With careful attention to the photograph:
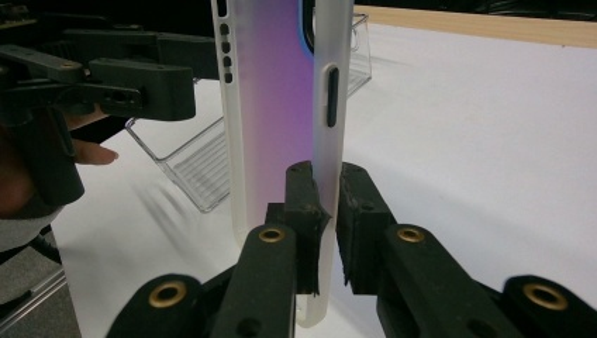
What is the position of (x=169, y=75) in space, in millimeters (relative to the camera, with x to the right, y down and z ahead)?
(-56, -41, 134)

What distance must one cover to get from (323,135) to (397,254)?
1.35 inches

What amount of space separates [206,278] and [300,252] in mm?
188

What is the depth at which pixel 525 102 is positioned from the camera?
27.6cm

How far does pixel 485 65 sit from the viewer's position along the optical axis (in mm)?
327

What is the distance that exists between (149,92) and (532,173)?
0.26 meters

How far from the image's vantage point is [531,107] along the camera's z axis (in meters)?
0.27

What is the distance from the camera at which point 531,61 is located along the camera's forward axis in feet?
1.02

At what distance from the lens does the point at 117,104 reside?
5.38 inches

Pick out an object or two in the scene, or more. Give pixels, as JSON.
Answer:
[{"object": "clear box", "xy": [204, 161]}]

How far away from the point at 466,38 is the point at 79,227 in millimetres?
491

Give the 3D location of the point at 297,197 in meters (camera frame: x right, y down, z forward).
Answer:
(0.000, 0.008, 0.082)

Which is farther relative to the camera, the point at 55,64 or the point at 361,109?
the point at 361,109

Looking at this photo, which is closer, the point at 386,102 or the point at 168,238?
the point at 168,238

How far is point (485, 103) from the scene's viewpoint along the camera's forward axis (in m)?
0.29

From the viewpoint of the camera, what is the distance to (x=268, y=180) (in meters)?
0.14

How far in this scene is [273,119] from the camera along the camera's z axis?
0.12 meters

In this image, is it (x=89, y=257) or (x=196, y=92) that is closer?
(x=89, y=257)
